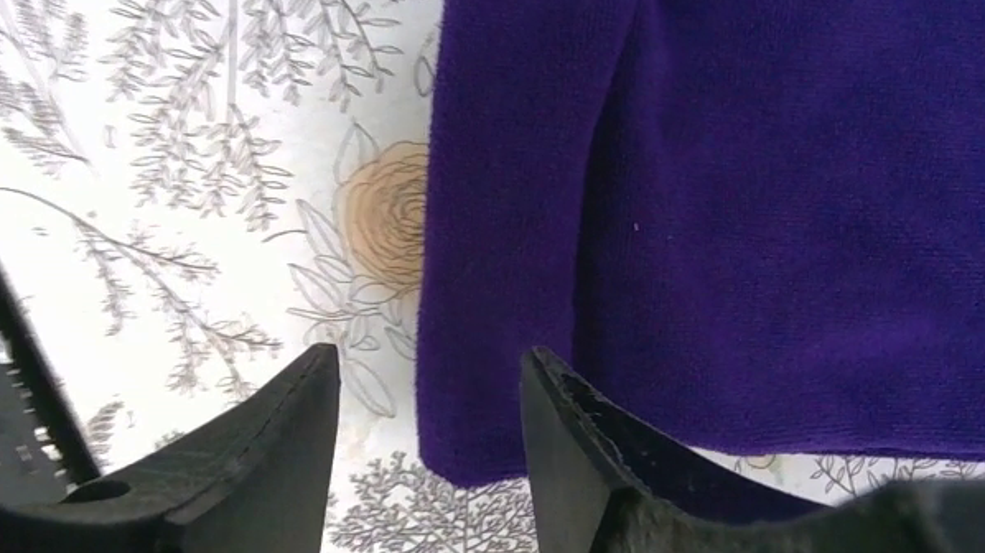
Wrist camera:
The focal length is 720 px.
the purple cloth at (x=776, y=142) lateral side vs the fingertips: Right.
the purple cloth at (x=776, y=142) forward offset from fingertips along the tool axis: 51 mm.
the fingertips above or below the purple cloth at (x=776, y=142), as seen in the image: Below.
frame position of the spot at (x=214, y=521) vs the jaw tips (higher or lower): Lower.
